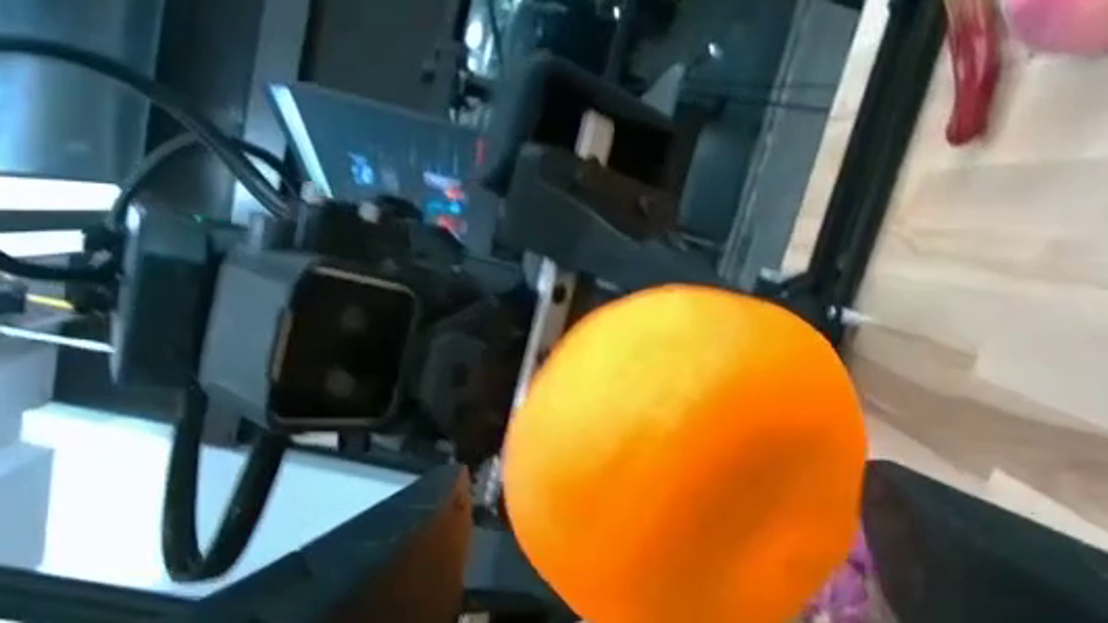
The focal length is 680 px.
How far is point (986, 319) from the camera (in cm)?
42.2
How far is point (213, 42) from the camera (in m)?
3.119
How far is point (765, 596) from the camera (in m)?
0.136
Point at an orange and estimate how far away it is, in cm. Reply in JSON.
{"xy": [684, 457], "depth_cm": 12.3}
